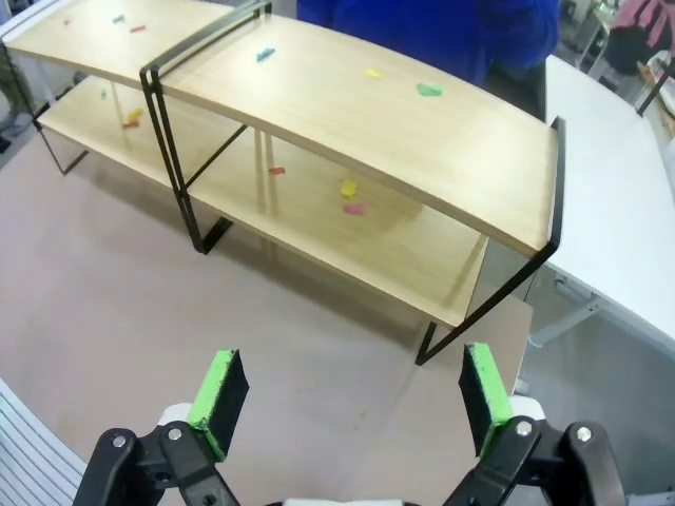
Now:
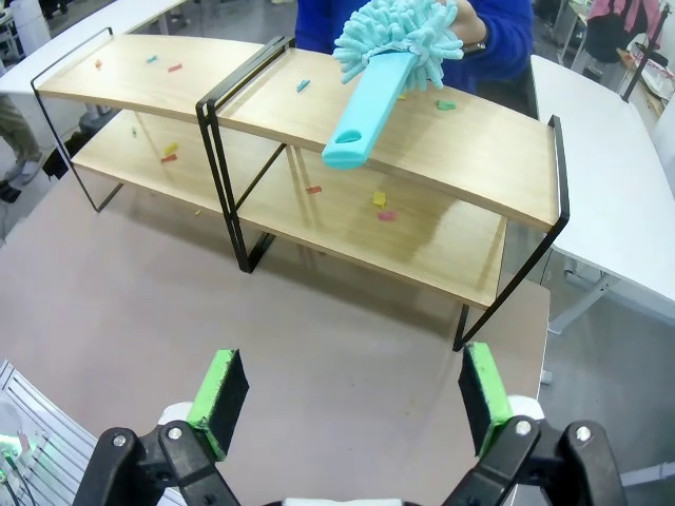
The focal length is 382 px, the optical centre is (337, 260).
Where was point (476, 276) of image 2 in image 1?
[446, 290]
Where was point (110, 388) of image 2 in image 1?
[52, 363]
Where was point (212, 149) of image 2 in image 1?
[158, 120]
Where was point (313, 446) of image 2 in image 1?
[249, 451]
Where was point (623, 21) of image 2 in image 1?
[647, 35]
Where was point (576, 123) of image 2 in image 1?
[584, 130]
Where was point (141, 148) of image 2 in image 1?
[107, 111]
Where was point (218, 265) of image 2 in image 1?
[175, 242]
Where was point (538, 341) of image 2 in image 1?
[511, 363]
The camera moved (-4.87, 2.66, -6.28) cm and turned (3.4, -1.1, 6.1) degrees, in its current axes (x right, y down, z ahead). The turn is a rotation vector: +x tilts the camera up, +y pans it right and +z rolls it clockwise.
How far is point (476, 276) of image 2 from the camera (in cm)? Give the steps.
In image 1: (446, 290)
Lens distortion: small
Corrected for the turn = (446, 290) rotated by (-3.4, 1.1, -6.1) degrees = (458, 301)
Parallax in y = 301 - 276 = 25 px
Pixels from centre = 301 - 260 = 41 px
Depth = (focal length * move down - pixels from centre * move ahead) / parallax = (382 * 2.66 - 41 * (-6.28)) / 25 = (1016.12 - (-257.48)) / 25 = 1273.6 / 25 = 50.9 cm
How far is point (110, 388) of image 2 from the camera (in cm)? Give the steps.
In image 1: (52, 363)
Lens distortion: too large to triangulate
Depth by eye ~ 54.7 cm
